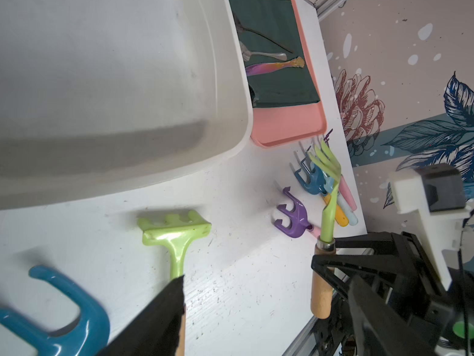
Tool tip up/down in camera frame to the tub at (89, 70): up
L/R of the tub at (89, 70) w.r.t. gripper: left
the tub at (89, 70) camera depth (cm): 21.4
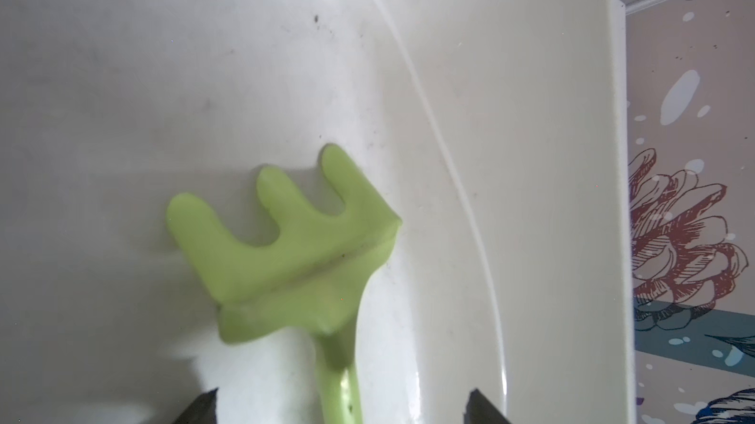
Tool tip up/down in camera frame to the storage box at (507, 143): up
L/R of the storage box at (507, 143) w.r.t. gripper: right
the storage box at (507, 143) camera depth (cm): 10.8
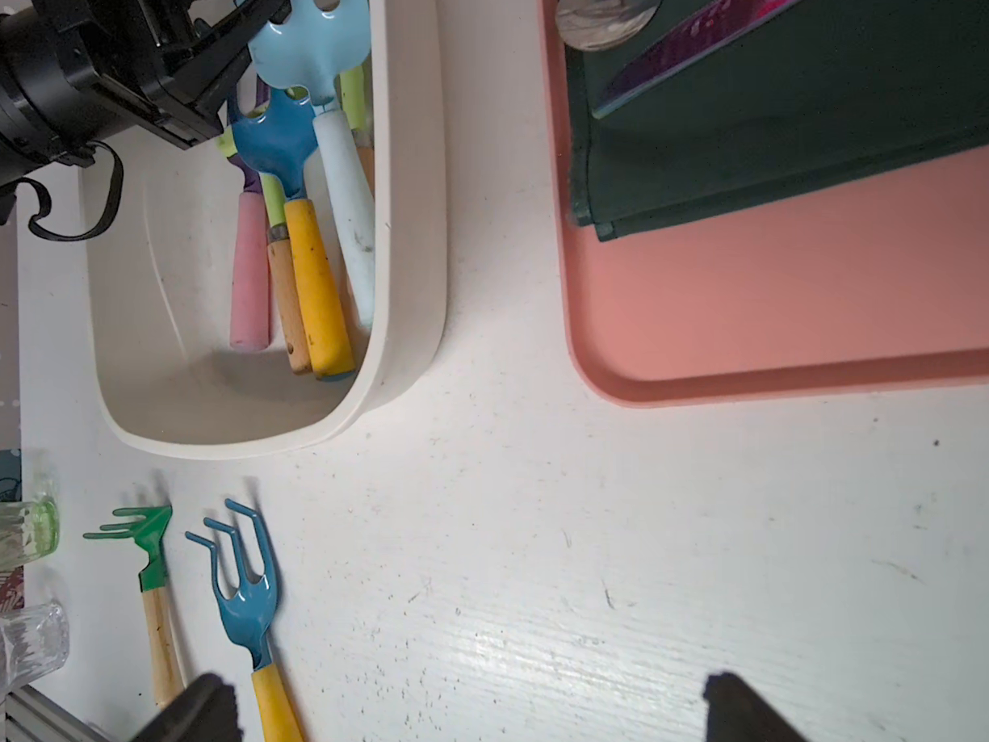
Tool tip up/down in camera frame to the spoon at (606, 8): up
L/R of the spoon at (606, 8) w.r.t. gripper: right
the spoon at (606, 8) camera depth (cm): 23.8
